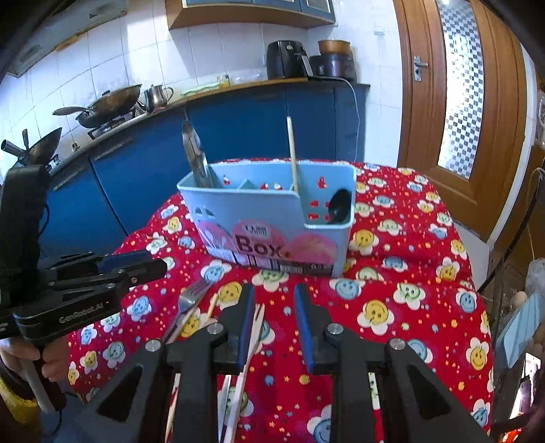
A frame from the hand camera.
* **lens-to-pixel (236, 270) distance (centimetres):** 25.4
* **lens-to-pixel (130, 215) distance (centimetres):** 64.6
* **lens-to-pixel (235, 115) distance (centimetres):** 72.2
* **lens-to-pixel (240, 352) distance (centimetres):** 6.9
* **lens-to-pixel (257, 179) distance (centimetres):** 24.4
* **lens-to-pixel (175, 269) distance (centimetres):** 26.6
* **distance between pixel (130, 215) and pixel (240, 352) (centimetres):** 78.7
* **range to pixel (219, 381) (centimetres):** 15.2
